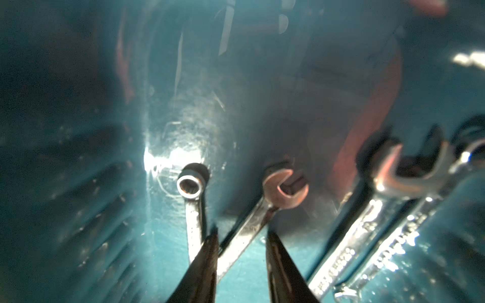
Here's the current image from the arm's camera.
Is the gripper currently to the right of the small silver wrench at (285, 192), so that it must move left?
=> No
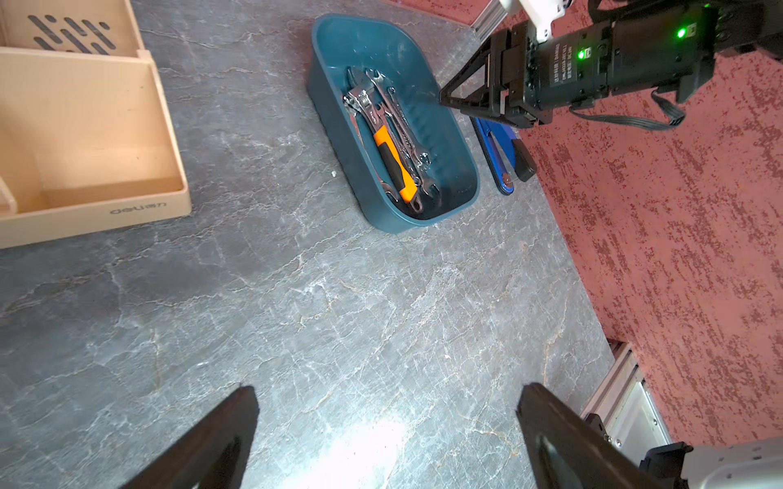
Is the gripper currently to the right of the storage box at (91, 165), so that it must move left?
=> Yes
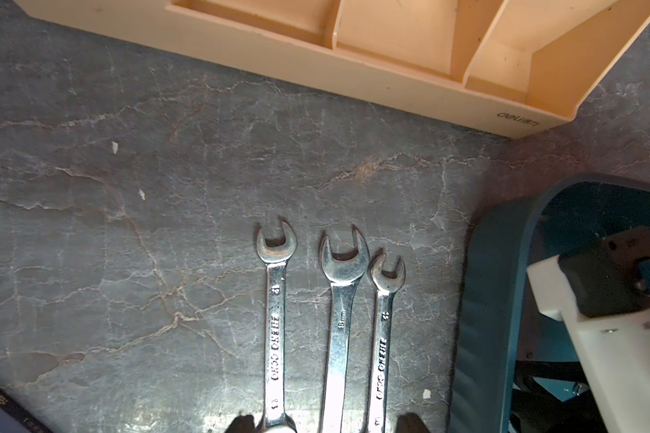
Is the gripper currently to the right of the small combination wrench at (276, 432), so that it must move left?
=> Yes
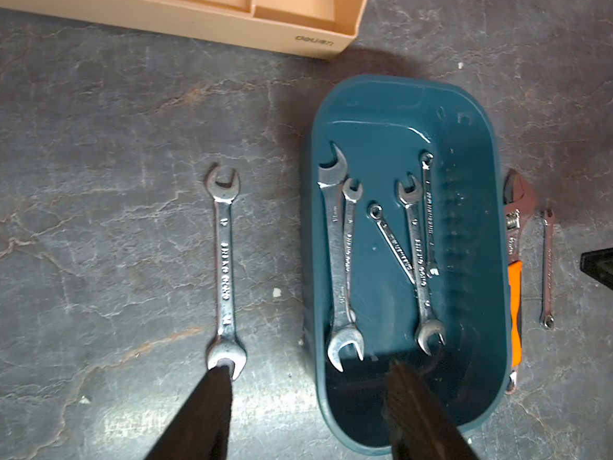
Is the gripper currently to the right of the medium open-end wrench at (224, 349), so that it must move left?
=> Yes
